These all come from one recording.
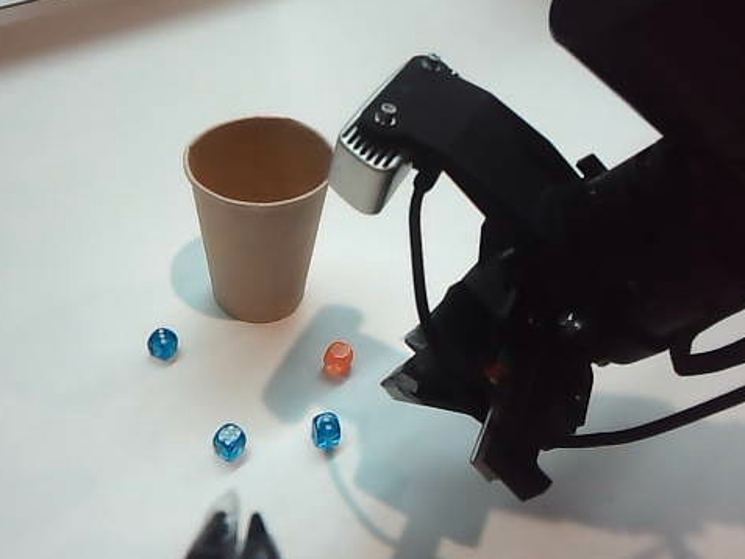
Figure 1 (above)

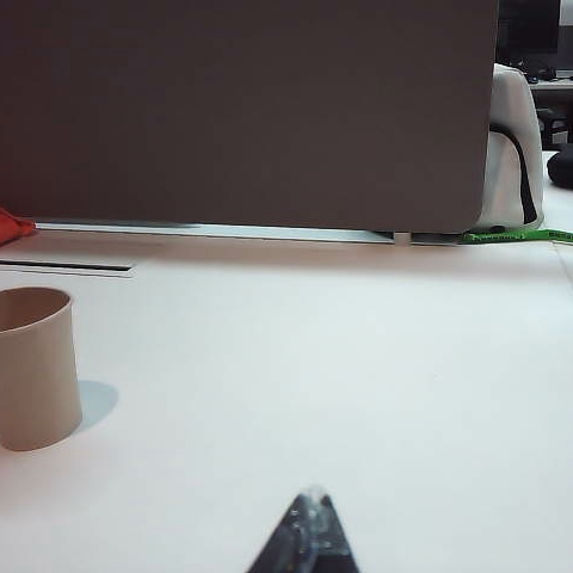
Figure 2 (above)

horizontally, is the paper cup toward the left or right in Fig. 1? left
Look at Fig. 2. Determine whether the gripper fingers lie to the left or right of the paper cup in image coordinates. right
